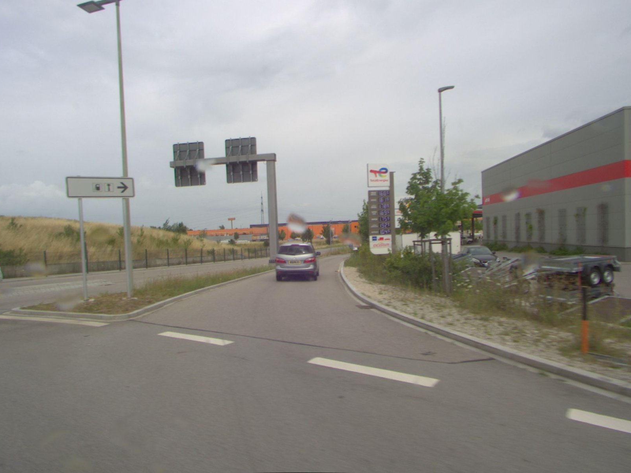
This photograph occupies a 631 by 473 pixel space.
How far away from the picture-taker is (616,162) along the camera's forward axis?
25.0 metres

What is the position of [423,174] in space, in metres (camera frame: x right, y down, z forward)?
(4.91, -2.72, 17.96)

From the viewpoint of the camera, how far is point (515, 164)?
3941 centimetres

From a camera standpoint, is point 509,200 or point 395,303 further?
point 509,200

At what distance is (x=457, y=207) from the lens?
42.7 ft

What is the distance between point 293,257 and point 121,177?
7.38 m

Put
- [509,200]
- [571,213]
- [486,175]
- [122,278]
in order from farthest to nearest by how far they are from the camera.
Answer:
1. [486,175]
2. [509,200]
3. [571,213]
4. [122,278]

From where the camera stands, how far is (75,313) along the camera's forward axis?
26.6ft

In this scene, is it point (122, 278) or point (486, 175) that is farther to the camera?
point (486, 175)

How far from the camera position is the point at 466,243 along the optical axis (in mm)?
68097

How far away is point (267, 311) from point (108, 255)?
32.2 m

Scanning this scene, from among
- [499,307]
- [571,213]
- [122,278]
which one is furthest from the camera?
[571,213]

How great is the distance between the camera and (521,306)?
29.7 feet

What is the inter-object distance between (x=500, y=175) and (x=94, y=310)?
4365cm

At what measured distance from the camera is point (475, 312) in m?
8.10

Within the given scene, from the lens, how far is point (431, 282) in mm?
16142

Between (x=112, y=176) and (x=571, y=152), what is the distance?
3175 centimetres

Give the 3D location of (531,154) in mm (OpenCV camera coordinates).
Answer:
(19507, -7118, 36044)

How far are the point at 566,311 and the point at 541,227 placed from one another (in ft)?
102

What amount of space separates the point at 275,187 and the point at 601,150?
21608 mm

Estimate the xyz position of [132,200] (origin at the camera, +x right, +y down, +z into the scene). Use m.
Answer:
(-4.79, -0.90, 9.97)

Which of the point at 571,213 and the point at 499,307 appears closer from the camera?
the point at 499,307

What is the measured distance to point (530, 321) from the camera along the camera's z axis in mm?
7917
